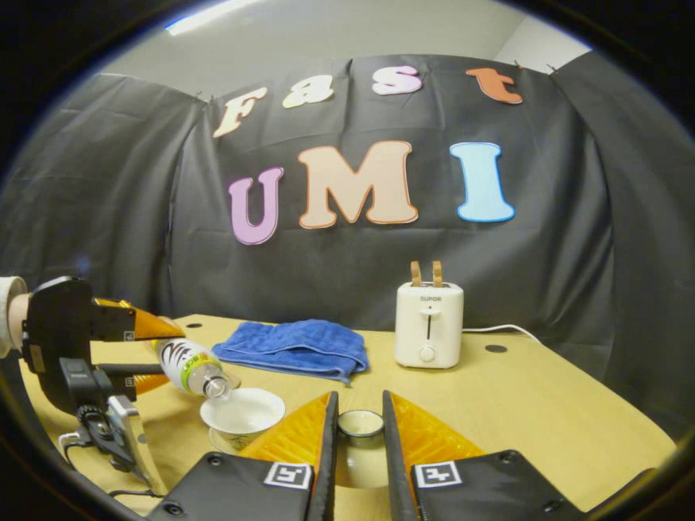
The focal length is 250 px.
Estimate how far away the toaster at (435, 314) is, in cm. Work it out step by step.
Physical span ~ 12.5 cm
Edges: (395, 314), (463, 315)
Span in pixels = sqrt((463 - 395)**2 + (315 - 314)**2) = 68 px
Depth = focal length * physical span / span in pixels = 250 * 12.5 / 68 = 46.0 cm
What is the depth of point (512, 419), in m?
0.26
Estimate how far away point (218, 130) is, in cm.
86.5
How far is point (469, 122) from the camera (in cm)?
60.6
